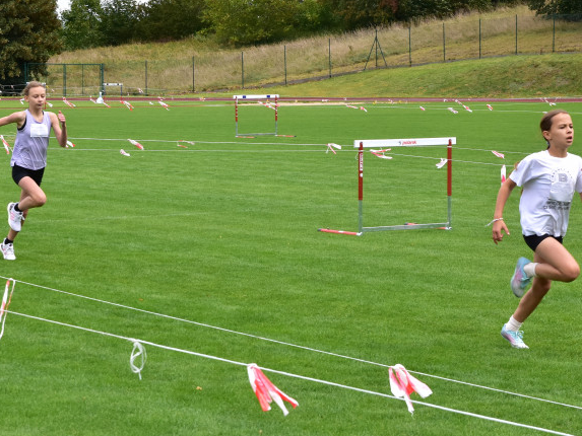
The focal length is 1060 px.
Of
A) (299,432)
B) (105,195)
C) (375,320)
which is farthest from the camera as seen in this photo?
(105,195)

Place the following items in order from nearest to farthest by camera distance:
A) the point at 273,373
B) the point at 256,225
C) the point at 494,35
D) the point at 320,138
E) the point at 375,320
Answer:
the point at 273,373, the point at 375,320, the point at 256,225, the point at 320,138, the point at 494,35

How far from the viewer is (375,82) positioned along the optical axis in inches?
2628

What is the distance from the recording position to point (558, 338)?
8.75 m

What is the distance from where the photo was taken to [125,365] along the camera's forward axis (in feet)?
25.7

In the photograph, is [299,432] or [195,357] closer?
[299,432]

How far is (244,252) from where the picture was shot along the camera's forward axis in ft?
41.5

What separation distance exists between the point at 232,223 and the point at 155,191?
13.5 feet

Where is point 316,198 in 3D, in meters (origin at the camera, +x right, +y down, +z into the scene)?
(0.42, -0.33, 17.60)

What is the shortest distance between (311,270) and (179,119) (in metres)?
30.8

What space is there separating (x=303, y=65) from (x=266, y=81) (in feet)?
12.0

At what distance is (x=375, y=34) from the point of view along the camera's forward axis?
75469 millimetres

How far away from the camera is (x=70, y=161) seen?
2417 cm

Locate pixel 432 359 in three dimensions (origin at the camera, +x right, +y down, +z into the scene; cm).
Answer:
(107, 108, 806)

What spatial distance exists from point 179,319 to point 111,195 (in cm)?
936

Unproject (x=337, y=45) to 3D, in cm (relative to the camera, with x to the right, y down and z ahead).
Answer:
(343, -1271, 7724)

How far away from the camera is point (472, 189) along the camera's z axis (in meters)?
18.8

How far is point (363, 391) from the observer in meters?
7.21

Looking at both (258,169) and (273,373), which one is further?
(258,169)

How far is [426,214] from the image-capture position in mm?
15872

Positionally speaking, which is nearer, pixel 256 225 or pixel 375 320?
pixel 375 320

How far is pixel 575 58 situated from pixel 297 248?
53.6 m

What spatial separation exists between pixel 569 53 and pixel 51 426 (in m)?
62.0
